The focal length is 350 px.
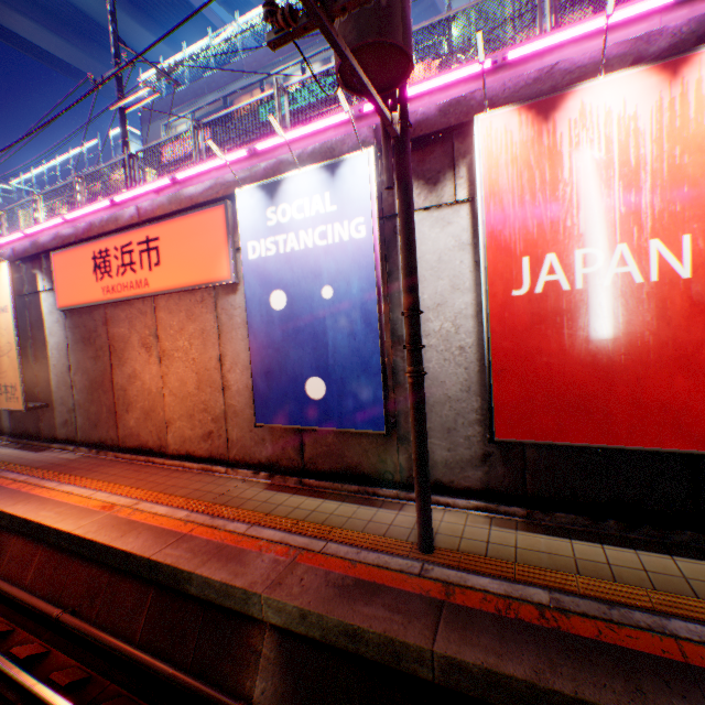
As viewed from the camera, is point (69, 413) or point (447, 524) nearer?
point (447, 524)

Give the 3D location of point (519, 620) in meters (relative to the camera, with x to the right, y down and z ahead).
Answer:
(1.66, 2.66, 3.50)

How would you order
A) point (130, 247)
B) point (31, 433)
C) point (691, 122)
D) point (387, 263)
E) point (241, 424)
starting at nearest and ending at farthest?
point (691, 122) < point (387, 263) < point (241, 424) < point (130, 247) < point (31, 433)

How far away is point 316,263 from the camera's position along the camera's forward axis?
5.86 metres

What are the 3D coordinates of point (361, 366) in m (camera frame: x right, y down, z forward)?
(0.15, 0.22, 5.66)

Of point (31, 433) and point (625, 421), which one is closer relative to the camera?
point (625, 421)

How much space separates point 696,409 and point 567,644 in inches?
113

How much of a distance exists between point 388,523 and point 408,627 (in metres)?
1.89

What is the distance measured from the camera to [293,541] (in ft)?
16.7

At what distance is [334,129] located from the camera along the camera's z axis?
260 inches

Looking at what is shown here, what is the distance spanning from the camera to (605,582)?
12.8 feet

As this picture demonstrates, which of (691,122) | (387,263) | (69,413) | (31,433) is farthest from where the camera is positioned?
(31,433)

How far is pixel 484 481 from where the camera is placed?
564 centimetres

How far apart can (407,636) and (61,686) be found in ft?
14.4

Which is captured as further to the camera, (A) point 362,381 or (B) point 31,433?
(B) point 31,433

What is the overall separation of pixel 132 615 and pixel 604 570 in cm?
624

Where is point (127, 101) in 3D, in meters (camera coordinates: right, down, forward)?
(-6.61, -7.35, 10.34)

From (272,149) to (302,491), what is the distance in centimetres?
687

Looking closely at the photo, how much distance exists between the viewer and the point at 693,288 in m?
3.87

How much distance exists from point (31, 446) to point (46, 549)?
7.08 metres

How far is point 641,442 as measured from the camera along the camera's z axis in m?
4.18

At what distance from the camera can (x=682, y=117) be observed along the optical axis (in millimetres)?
3803

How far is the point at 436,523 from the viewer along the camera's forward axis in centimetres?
530
